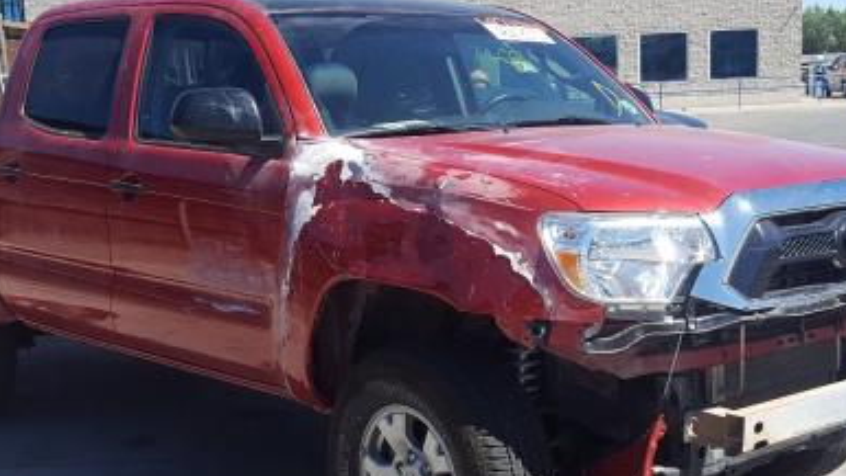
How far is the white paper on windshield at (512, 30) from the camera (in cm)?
603.9
